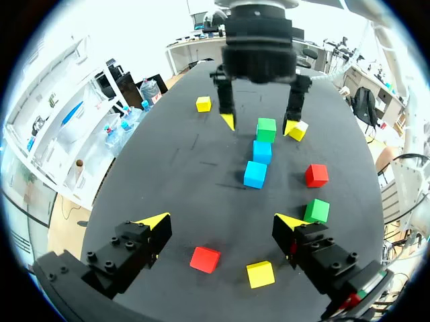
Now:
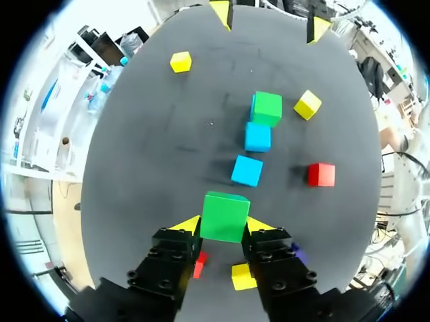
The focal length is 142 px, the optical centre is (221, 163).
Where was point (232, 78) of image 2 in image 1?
[241, 117]
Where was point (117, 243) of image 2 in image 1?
hidden
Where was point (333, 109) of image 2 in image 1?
[321, 131]
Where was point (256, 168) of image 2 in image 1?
[261, 170]
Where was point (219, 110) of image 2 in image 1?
[233, 137]
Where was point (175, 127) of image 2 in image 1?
[199, 149]
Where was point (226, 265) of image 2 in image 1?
[240, 266]
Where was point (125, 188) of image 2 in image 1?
[149, 193]
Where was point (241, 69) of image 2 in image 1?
[248, 110]
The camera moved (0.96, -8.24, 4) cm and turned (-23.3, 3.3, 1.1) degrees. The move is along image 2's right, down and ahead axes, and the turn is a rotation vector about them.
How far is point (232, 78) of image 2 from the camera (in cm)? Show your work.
Same point in image 1: (241, 117)
Lens distortion: too large to triangulate
Estimated depth ≈ 21.3 cm
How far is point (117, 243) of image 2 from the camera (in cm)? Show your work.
Same point in image 1: hidden, so can't triangulate
Estimated depth ≈ 18.5 cm
